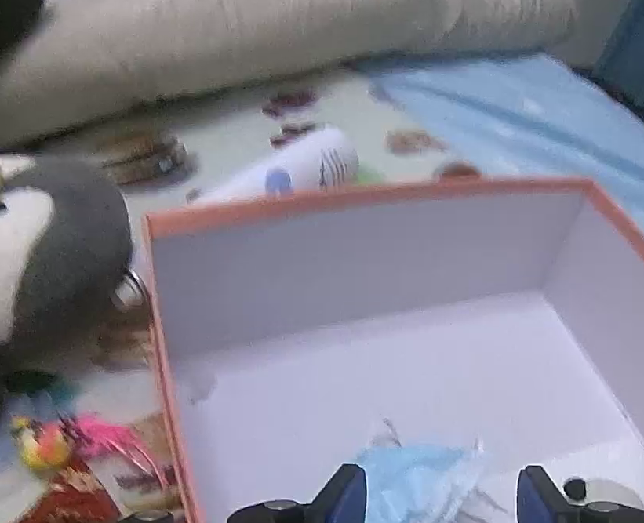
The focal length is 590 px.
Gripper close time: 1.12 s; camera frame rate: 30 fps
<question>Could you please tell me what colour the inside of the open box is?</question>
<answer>The inside of the box is white with a slight lavender tint.</answer>
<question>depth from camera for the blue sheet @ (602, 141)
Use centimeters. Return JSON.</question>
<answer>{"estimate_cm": 67.5}</answer>
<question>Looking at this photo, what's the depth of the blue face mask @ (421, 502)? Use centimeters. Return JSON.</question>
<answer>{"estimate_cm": 24.7}</answer>
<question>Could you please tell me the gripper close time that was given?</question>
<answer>1.12 s</answer>
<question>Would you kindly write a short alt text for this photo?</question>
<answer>A robot gripper reaches over an open box with a light blue item inside, with a soft toy and other things around it.</answer>
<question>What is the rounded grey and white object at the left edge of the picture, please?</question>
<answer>A plush toy</answer>
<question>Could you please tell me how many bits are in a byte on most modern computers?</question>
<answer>Eight bits</answer>
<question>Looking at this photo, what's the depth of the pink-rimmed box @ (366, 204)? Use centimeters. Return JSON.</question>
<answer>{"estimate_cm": 34.1}</answer>
